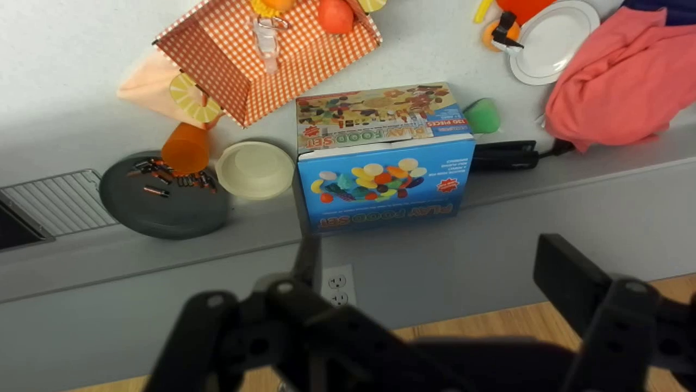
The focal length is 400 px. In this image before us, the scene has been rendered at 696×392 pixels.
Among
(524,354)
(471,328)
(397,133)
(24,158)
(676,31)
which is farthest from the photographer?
(24,158)

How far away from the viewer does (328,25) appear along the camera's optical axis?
591 millimetres

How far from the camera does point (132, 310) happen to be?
0.821 metres

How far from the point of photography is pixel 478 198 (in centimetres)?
82.9

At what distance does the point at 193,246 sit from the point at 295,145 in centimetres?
33.7

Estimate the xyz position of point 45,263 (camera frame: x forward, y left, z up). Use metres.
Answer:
(0.939, 0.714, -0.158)

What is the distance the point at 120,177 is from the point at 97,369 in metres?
0.366

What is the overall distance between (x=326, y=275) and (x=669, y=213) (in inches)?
25.70

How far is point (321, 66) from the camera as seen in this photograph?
2.028 feet

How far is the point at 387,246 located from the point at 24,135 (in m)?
0.708

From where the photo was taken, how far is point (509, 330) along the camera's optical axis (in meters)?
0.311

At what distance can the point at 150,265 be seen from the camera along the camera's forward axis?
880 mm

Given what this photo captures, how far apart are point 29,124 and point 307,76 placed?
1.707 ft

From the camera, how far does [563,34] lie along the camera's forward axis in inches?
27.02

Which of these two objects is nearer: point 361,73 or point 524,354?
point 524,354

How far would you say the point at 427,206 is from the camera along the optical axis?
0.718m

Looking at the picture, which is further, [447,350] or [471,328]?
[471,328]

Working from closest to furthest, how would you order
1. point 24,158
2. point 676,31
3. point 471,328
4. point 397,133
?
point 471,328
point 397,133
point 676,31
point 24,158

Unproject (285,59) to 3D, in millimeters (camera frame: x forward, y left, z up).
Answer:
(665, 107, 229)

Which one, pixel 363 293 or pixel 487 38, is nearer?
pixel 487 38

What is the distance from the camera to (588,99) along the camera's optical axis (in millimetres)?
724

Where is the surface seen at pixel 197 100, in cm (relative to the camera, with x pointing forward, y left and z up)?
(59.5, 22.6, 14.3)

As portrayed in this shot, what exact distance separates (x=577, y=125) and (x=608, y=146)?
0.521 feet
